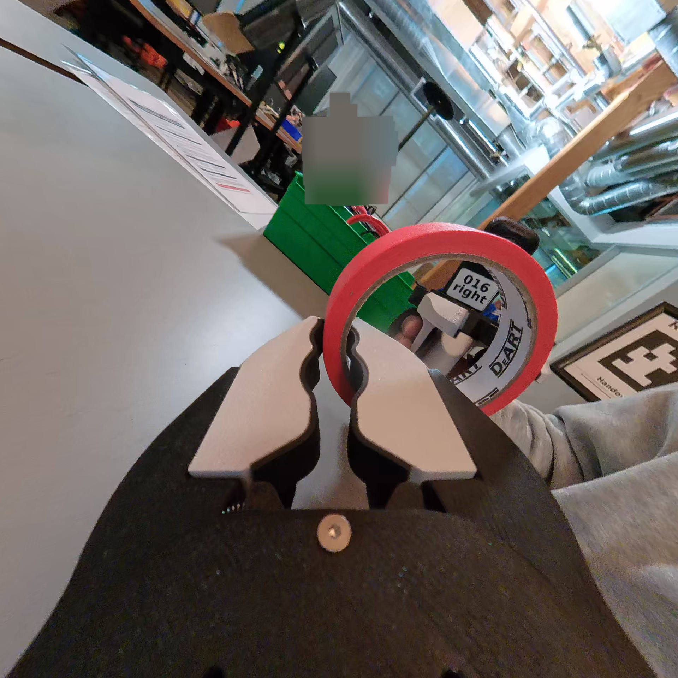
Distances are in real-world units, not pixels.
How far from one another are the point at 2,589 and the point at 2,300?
0.120 metres

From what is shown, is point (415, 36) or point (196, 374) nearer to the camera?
point (196, 374)

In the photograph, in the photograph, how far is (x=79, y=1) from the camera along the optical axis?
5.655 feet

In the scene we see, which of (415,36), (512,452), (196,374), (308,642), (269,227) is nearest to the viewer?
(308,642)

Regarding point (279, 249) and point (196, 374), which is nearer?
point (196, 374)

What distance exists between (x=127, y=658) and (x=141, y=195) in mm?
342

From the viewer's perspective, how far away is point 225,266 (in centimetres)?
29.7

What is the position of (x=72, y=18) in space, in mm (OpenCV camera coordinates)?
(-2554, -3071, 2723)

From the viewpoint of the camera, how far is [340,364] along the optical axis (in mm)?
123

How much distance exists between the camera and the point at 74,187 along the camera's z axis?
8.57 inches

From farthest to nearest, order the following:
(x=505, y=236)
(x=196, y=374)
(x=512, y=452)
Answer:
1. (x=505, y=236)
2. (x=196, y=374)
3. (x=512, y=452)

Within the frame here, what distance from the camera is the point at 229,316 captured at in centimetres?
24.7

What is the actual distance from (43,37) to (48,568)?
1.960ft

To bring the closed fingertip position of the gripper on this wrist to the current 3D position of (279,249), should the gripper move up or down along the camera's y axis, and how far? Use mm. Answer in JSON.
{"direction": "up", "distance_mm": 132}

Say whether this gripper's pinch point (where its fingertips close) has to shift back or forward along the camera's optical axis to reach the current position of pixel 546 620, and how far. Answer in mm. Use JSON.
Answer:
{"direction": "back", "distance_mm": 104}

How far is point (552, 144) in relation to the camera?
122.58 inches

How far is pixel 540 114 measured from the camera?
11.343 ft

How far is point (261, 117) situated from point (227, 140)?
15.62 inches

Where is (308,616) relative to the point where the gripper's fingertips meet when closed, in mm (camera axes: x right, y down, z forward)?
(-3, 50, -103)

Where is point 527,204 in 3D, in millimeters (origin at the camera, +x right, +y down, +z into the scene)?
(1615, -1149, 2439)

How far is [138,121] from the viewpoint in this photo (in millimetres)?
394

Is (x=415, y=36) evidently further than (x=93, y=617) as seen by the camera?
Yes

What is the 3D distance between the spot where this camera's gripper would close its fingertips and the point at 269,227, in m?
0.348

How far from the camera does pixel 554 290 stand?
3481 mm

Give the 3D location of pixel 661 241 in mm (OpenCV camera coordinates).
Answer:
(3019, -910, 2659)

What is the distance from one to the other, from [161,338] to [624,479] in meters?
0.409

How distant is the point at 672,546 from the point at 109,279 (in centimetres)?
44.6
